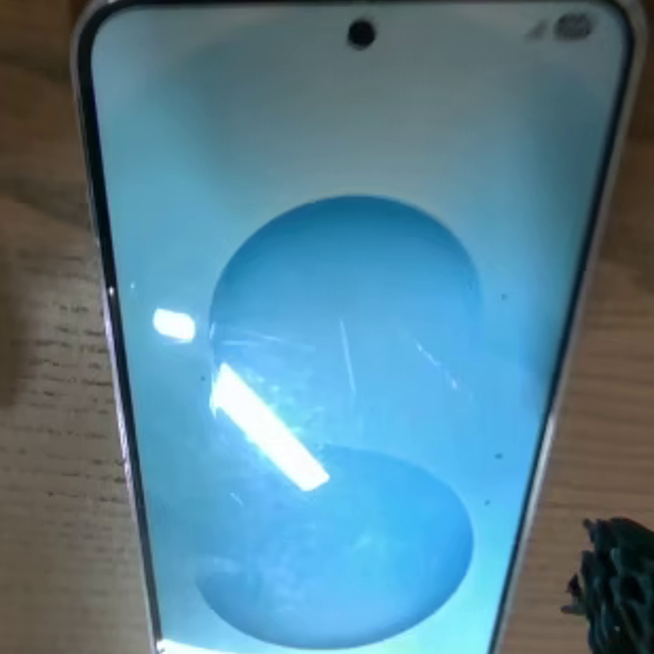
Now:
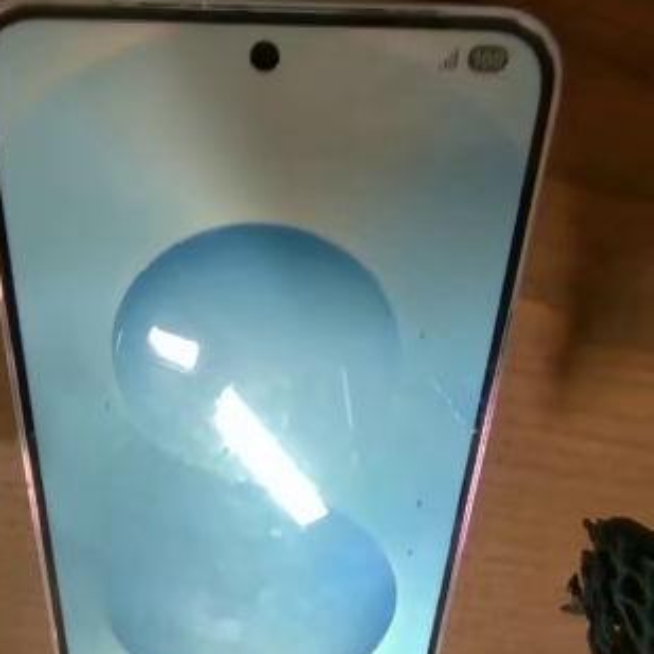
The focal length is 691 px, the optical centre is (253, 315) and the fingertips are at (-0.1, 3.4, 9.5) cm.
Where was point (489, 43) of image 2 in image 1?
[576, 11]
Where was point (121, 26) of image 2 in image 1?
[225, 10]
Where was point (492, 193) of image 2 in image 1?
[571, 154]
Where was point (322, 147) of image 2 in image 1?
[414, 119]
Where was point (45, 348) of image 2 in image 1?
[144, 327]
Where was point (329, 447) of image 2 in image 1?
[413, 408]
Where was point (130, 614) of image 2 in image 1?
[219, 579]
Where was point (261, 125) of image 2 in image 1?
[355, 101]
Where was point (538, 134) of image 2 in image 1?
[619, 98]
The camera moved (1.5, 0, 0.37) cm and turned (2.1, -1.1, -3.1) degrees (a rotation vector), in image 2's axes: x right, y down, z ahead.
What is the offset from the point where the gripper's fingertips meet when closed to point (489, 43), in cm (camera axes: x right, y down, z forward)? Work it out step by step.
Match in image 1: (576, 11)
Lens distortion: small
With the camera's turn undone = (576, 11) rotated by (-2.1, 1.1, 3.1) degrees = (603, 56)
Disparity in x = 603 - 489 = 114 px
Pixels from centre = 603 - 253 = 350 px
Depth = (focal length · move right - pixels from centre · move ahead) / disparity = (691 · 1.5 - 350 · 0.37) / 114 = (1036.5 - 129.5) / 114 = 907 / 114 = 8.0 cm
Right of the camera = (x - centre x) · depth / focal length = (489 - 253) · 8.0 / 691 = 2.7 cm
Down from the camera = (y - centre y) · depth / focal length = (43 - 315) · 8.0 / 691 = -3.1 cm
From the fingertips = (right, down, depth) - fingertips = (2.7, -3.1, 8.0) - (-0.1, 3.4, 9.5) = (2.8, -6.5, -1.5) cm
Between the fingers? no
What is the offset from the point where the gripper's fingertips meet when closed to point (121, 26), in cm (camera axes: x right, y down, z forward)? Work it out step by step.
Match in image 1: (225, 10)
Lens distortion: small
With the camera's turn undone = (225, 10) rotated by (-2.1, 1.1, 3.1) degrees = (254, 39)
Disparity in x = 254 - 121 = 133 px
Pixels from centre = 254 - 253 = 1 px
Depth = (focal length · move right - pixels from centre · move ahead) / disparity = (691 · 1.5 - 1 · 0.37) / 133 = (1036.5 - 0.37) / 133 = 1036.13 / 133 = 7.8 cm
Right of the camera = (x - centre x) · depth / focal length = (121 - 253) · 7.8 / 691 = -1.5 cm
Down from the camera = (y - centre y) · depth / focal length = (26 - 315) · 7.8 / 691 = -3.3 cm
From the fingertips = (right, down, depth) - fingertips = (-1.5, -3.3, 7.8) - (-0.1, 3.4, 9.5) = (-1.4, -6.7, -1.7) cm
Between the fingers? no
